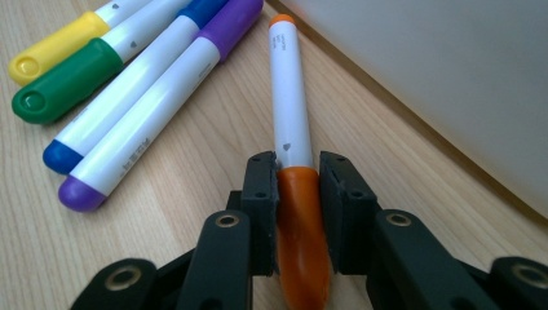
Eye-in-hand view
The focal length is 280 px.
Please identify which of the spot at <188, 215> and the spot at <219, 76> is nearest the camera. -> The closer one is the spot at <188, 215>.
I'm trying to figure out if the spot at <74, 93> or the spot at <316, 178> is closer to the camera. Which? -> Going with the spot at <316, 178>.
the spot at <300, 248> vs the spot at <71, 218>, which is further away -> The spot at <71, 218> is the farther one.
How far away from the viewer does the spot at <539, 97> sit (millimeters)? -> Approximately 81 mm.
